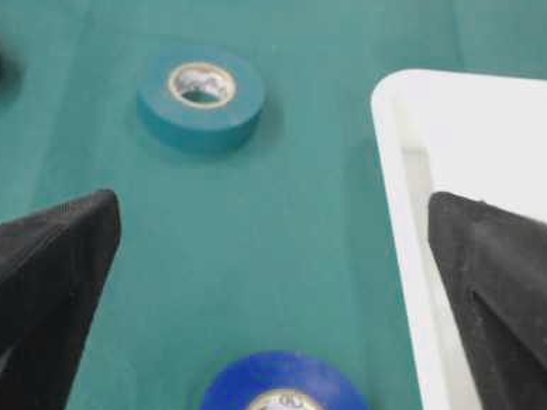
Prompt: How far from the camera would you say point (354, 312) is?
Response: 42.7 centimeters.

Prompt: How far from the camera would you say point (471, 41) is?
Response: 58.6 centimeters.

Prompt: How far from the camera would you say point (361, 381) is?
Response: 40.2 centimeters.

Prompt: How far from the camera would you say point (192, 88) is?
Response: 50.5 centimeters.

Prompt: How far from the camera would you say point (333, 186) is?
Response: 48.0 centimeters.

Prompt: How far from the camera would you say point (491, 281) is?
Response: 12.3 centimeters.

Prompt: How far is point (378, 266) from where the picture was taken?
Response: 44.7 centimeters.

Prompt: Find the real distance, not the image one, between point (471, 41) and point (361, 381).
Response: 27.4 centimeters.

